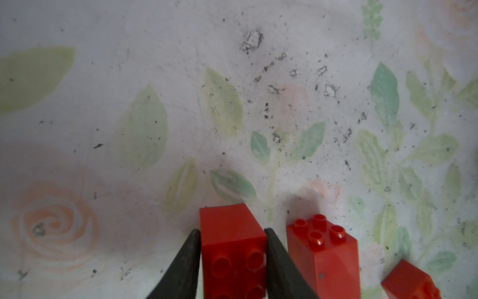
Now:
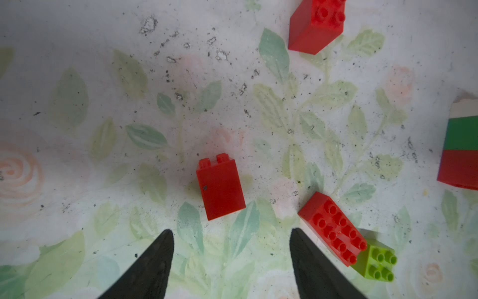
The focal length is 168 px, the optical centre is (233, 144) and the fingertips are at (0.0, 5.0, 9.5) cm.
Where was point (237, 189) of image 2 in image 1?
[356, 279]
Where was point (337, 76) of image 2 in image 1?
[443, 128]
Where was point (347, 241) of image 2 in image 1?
out of view
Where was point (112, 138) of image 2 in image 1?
[192, 186]
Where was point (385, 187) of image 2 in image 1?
[465, 256]
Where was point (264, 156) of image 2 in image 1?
[357, 217]
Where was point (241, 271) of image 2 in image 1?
out of view
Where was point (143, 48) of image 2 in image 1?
[242, 71]
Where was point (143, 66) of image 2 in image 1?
[240, 95]
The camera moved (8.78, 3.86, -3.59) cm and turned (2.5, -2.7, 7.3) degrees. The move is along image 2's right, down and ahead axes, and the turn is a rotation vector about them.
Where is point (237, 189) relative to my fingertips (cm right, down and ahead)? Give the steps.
Match in image 1: (356, 279)
Lens distortion: small
Corrected for the turn = (356, 279) rotated by (-2.5, 2.7, -7.3) degrees = (392, 278)
Disparity in x = 392 - 237 = 155 px
Pixels from centre = 392 - 233 = 159 px
Depth = (focal length * move right - pixels from centre * move ahead) / disparity = (168 * 8.78 - 159 * (-3.59)) / 155 = (1475.04 - (-570.81)) / 155 = 2045.85 / 155 = 13.2 cm
Right of the camera: about 0.3 cm
Down from the camera: about 3.3 cm
Offset = (right, down, depth) - fingertips = (0.3, 3.3, 13.2) - (0.0, 5.0, 9.5) = (0.3, -1.7, 3.7) cm
Would the fingertips close on that exact spot? no
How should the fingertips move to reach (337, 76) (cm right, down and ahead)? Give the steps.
Match in image 1: (443, 128)
Lens distortion: small
Corrected for the turn = (443, 128) rotated by (-2.5, 2.7, -7.3) degrees = (459, 106)
Disparity in x = 459 - 337 = 122 px
Pixels from centre = 459 - 233 = 226 px
Depth = (focal length * move right - pixels from centre * move ahead) / disparity = (168 * 8.78 - 226 * (-3.59)) / 122 = (1475.04 - (-811.34)) / 122 = 2286.38 / 122 = 18.7 cm
Right of the camera: about 11.6 cm
Down from the camera: about -7.2 cm
Offset = (right, down, depth) - fingertips = (11.6, -7.2, 18.7) - (0.0, 5.0, 9.5) = (11.6, -12.2, 9.2) cm
Would the fingertips close on that exact spot? no
